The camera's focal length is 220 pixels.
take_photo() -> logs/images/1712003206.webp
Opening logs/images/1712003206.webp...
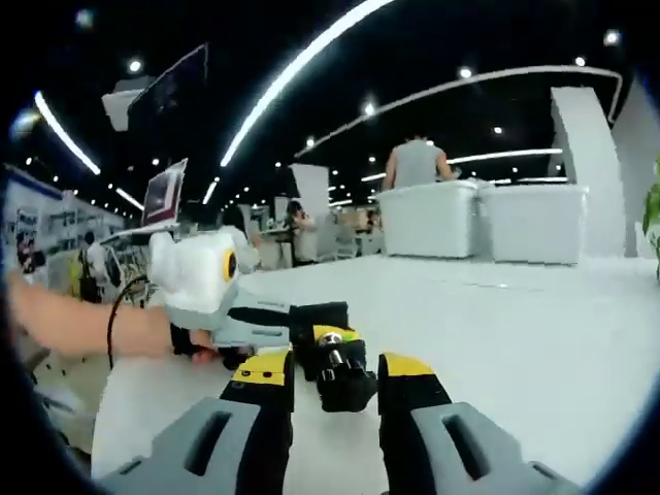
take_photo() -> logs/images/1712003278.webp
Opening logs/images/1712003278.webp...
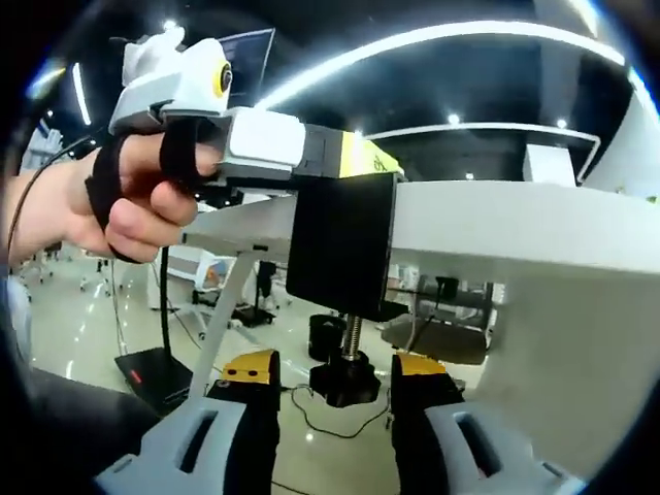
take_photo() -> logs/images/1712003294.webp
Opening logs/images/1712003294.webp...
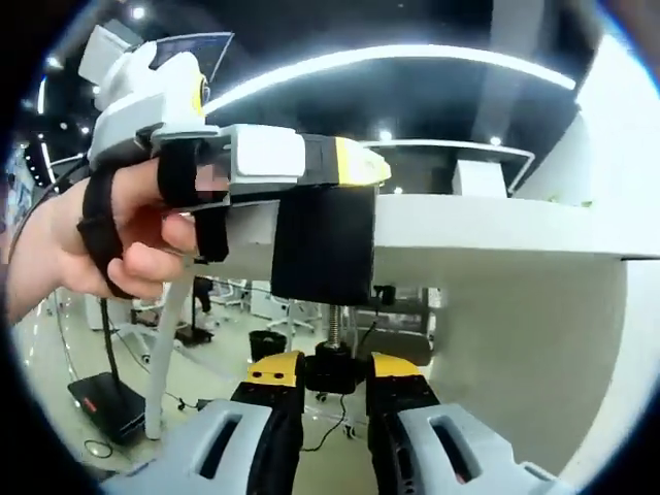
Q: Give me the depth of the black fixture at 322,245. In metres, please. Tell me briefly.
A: 0.096m from the camera.
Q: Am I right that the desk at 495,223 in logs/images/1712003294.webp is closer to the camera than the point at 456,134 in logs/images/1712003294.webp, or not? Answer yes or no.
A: yes
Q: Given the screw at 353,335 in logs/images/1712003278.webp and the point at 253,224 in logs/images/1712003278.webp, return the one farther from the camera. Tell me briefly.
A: The point at 253,224 in logs/images/1712003278.webp is the farther one.
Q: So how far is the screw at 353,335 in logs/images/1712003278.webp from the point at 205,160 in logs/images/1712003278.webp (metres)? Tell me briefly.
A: Approximately 0.105m.
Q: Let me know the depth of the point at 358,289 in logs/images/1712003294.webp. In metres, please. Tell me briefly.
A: Roughly 0.088m.
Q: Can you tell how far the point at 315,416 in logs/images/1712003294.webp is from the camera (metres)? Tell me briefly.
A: Roughly 0.825m from the viewpoint.
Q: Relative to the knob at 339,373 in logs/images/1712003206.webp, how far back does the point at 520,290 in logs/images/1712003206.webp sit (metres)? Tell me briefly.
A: About 0.201m.
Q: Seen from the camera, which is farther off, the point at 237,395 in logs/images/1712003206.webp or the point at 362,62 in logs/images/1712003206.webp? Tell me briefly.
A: The point at 362,62 in logs/images/1712003206.webp is more distant.
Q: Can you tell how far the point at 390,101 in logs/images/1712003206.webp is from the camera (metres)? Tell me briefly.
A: Close to 2.717m.
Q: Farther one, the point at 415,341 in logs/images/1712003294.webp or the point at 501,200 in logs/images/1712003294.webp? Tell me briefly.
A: Looks like the point at 415,341 in logs/images/1712003294.webp.
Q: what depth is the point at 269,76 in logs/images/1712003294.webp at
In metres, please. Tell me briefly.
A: I'd say 1.651m.
